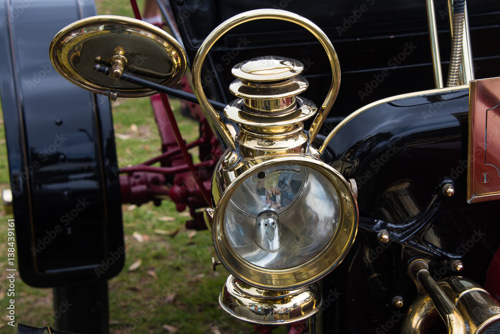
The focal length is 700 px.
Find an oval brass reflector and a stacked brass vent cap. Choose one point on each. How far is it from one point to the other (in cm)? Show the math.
Oval brass reflector: at (101, 50), depth ~ 97.5 cm
Stacked brass vent cap: at (269, 106), depth ~ 91.3 cm
Difference in the image plane ~ 24.5 cm
Depth difference = 97.5 - 91.3 = 6.2 cm
Straight-line distance = sqrt(difference in the image plane**2 + depth difference**2) = sqrt(24.5**2 + 6.2**2) = 25.3 cm
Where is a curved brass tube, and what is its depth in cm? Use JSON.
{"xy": [252, 18], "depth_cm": 88.4}
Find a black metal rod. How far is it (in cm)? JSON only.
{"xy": [158, 87], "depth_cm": 98.3}
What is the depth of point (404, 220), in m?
1.027
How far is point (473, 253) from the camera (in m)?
1.077
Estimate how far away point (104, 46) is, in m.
0.970
